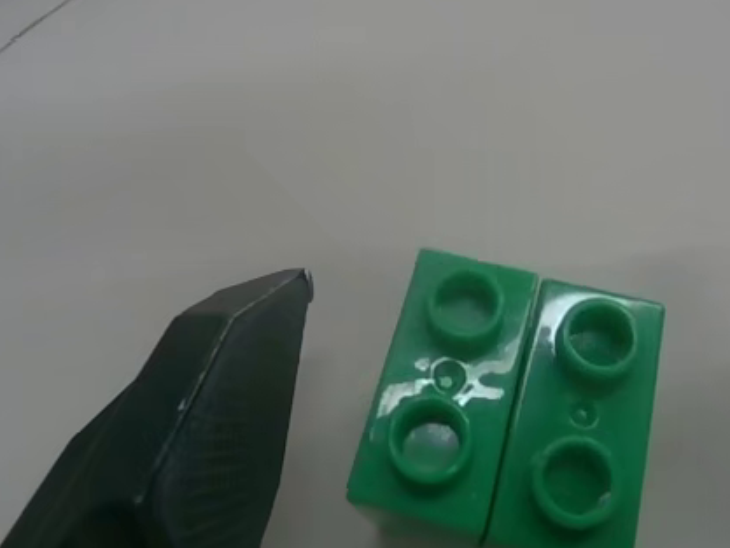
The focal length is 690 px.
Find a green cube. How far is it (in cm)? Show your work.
Pixel: (433, 436)
Opposite edges: (413, 525), (472, 260)
Apparent size = sqrt((472 - 413)^2 + (525 - 260)^2) = 271 px
Actual size: about 3.4 cm
Distance = focal length * actual size / apparent size = 690 * 3.4 / 271 = 8.7 cm
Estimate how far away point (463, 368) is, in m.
0.089
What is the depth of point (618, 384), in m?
0.087
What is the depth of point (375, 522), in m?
0.096
